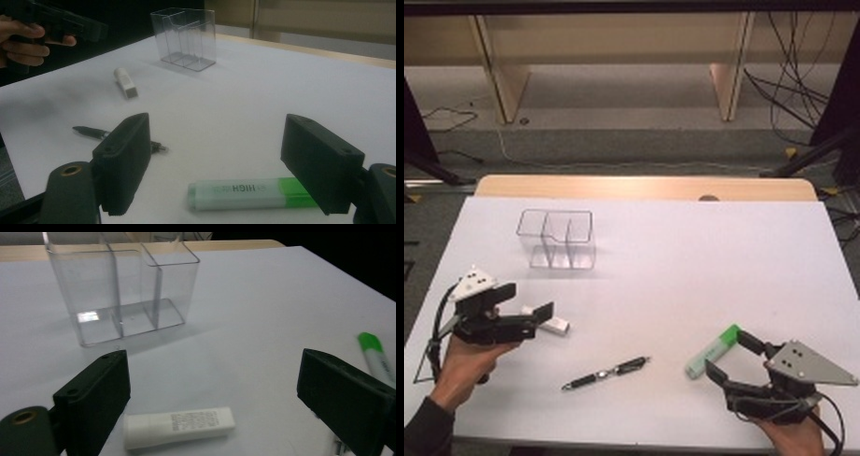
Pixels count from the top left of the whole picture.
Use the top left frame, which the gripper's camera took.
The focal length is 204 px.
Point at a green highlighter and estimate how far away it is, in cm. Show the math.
Location: (247, 193)
Edges: (251, 179), (252, 208)
Size in pixels = sqrt((252 - 251)**2 + (208 - 179)**2) = 29 px
Physical size ~ 2.3 cm
Depth = focal length * physical size / size in pixels = 204 * 2.3 / 29 = 16.2 cm
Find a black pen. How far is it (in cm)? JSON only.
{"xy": [93, 132], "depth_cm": 26.8}
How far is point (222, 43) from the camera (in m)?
0.529
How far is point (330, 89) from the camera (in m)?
0.313
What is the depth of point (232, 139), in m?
0.245
